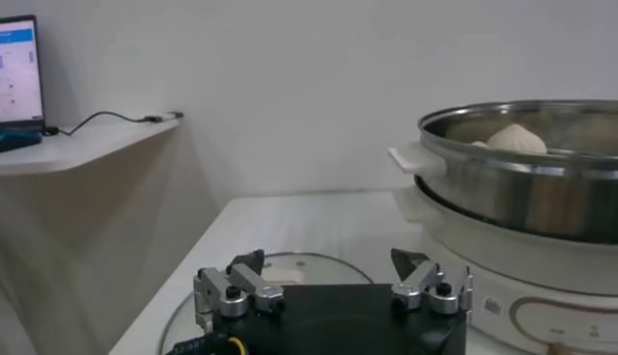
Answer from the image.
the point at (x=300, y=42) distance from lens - 66 cm
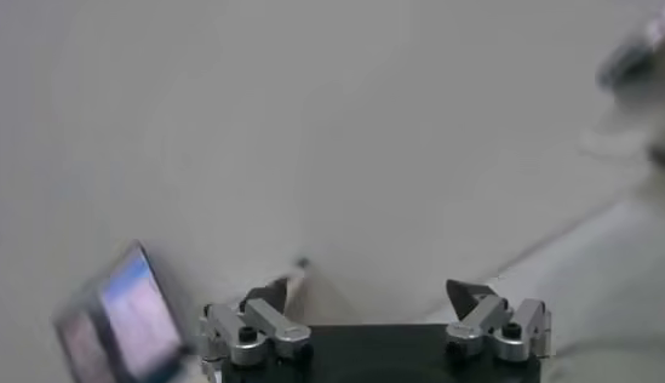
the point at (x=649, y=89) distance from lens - 25 cm
